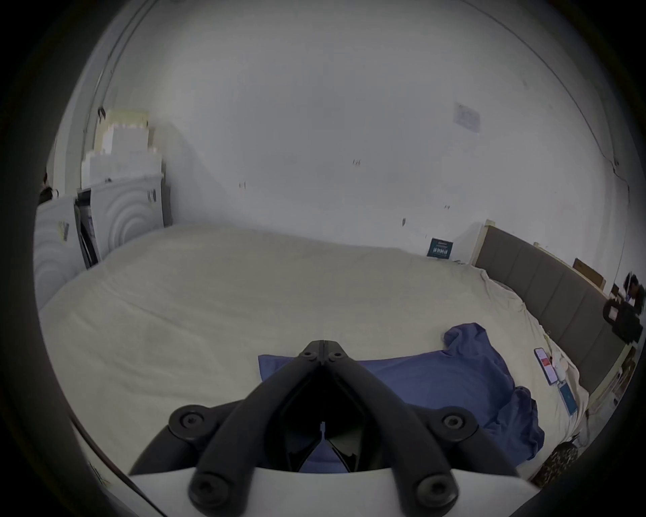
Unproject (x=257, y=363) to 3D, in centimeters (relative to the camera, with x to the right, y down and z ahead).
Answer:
(-12.7, 20.2, 31.9)

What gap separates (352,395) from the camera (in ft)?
0.211

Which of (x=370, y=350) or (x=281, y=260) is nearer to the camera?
(x=370, y=350)

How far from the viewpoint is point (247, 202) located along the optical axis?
1056 millimetres

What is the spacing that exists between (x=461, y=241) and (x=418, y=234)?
351 millimetres

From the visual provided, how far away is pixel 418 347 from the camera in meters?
0.403

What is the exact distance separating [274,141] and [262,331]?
3.209 ft

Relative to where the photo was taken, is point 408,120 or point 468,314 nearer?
point 468,314

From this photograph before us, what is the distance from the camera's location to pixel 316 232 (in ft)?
3.626

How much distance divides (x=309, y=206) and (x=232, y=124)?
710 mm

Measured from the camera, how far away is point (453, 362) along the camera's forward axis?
1.161 feet

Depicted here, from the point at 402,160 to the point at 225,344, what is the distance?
1.131 metres

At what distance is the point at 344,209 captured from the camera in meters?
1.047

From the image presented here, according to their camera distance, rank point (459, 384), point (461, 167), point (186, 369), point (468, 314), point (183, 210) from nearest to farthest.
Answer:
point (186, 369)
point (459, 384)
point (468, 314)
point (461, 167)
point (183, 210)

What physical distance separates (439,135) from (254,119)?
1074 millimetres

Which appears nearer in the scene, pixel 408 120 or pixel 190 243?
pixel 190 243

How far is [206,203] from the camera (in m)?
1.069

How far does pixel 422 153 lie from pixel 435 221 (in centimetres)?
42.0

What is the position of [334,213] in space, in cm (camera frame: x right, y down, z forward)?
(6.2, -25.8, 105.8)

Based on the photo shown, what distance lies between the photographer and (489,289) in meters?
0.699

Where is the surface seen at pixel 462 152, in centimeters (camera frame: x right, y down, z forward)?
(85.4, -65.5, 84.2)

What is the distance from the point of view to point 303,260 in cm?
76.9

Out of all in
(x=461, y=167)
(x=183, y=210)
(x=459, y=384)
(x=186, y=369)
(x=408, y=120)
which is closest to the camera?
(x=186, y=369)
